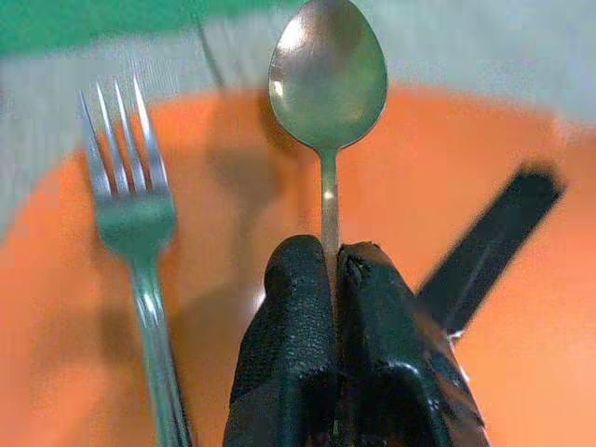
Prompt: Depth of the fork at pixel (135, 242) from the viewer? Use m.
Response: 0.121

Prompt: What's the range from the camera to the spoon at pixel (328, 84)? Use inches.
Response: 4.9

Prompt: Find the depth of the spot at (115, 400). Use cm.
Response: 10.5

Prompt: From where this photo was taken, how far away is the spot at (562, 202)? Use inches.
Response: 5.4

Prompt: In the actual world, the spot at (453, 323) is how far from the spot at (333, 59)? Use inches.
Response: 3.7

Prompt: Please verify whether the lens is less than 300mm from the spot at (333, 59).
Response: Yes

